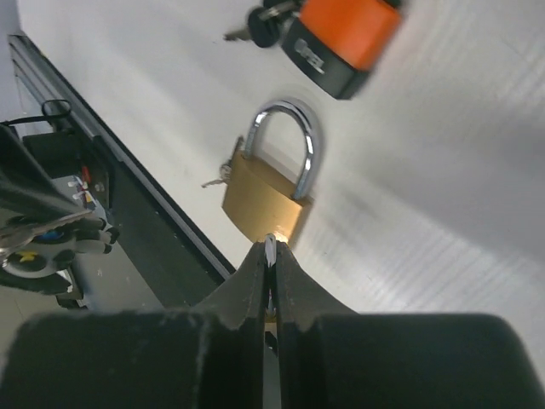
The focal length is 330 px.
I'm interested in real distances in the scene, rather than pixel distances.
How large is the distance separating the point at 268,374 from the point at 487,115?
0.269 m

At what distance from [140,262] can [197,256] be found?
14.6 cm

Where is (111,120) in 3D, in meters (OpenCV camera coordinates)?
(-0.193, -0.105, 0.393)

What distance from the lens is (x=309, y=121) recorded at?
191 millimetres

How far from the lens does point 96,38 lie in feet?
1.178

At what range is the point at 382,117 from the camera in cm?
16.4

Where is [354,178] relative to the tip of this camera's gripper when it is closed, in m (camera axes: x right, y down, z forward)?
(0.047, -0.035, 0.036)

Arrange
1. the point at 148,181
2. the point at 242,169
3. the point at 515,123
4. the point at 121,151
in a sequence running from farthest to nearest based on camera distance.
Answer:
the point at 121,151 → the point at 148,181 → the point at 242,169 → the point at 515,123

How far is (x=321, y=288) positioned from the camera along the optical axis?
3.62 inches

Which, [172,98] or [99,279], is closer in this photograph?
[172,98]

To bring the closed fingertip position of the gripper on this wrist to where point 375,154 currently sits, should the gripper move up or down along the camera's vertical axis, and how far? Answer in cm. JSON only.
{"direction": "up", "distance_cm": 4.6}

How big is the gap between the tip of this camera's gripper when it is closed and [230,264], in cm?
16.3

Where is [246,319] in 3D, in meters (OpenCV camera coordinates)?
(-0.005, 0.022, 0.066)

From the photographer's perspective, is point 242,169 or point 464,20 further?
point 242,169

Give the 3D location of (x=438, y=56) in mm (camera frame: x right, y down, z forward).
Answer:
(70, -65, 140)

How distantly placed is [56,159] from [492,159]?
1.612 ft

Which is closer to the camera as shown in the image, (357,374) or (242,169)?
(357,374)

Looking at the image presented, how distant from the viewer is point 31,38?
517 millimetres

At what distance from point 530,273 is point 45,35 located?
60.9 cm

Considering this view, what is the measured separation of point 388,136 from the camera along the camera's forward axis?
0.541 feet

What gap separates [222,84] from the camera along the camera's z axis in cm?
23.9

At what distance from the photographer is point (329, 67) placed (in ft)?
0.496

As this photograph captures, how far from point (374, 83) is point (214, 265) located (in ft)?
0.761

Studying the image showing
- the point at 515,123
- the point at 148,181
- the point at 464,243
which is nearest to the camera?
the point at 515,123

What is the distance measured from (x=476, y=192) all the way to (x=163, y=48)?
25.8cm

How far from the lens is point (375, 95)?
163 mm

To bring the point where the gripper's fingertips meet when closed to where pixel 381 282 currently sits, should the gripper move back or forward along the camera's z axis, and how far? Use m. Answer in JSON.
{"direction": "forward", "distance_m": 0.043}
